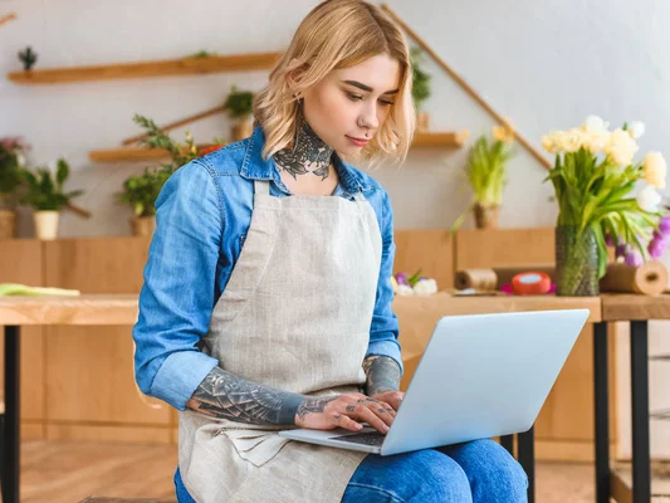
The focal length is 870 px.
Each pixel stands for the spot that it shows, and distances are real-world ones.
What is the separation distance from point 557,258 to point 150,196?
278 centimetres

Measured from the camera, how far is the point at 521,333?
1134mm

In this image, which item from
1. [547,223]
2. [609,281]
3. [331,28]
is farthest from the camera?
[547,223]

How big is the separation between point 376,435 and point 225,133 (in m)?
4.02

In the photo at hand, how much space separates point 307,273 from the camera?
136cm

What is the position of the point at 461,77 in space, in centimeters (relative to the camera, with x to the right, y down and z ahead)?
(69, -95, 474)

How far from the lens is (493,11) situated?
4.72 meters

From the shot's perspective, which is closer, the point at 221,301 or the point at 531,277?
the point at 221,301

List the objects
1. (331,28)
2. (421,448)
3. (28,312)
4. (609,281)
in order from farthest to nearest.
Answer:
(609,281) > (28,312) > (331,28) > (421,448)

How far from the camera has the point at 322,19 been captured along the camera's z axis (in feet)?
4.60

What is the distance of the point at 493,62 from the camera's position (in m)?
4.72

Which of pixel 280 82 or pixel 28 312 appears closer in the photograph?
pixel 280 82

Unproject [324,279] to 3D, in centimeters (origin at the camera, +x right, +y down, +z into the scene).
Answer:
(-2, 4, 136)

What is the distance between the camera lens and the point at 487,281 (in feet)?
10.4

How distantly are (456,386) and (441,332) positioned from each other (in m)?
0.11

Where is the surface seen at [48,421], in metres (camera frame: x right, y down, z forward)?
(-1.61, 0.96, 4.88)

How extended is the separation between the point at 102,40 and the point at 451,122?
7.16 feet

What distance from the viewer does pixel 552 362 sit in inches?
48.9

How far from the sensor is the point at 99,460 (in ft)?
14.1

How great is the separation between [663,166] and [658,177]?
0.04m

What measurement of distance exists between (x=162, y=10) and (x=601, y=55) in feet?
8.30

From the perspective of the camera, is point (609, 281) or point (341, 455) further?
point (609, 281)

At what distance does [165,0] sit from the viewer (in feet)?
16.9
